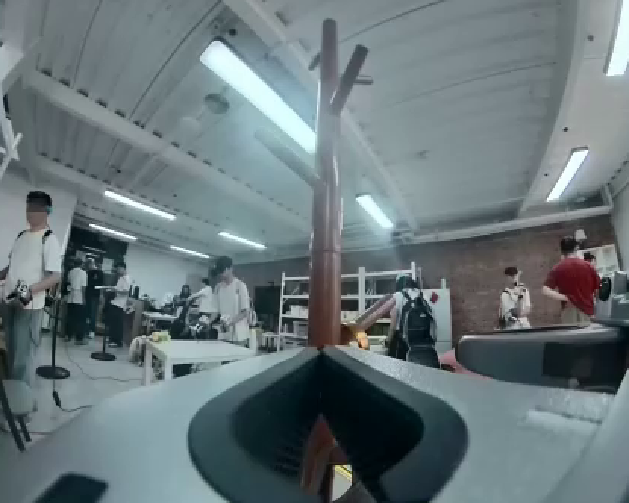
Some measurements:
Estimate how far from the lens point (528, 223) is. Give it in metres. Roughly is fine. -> 3.1 m
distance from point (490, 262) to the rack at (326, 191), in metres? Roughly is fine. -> 4.5 m
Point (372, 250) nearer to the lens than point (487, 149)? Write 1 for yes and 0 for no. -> 0
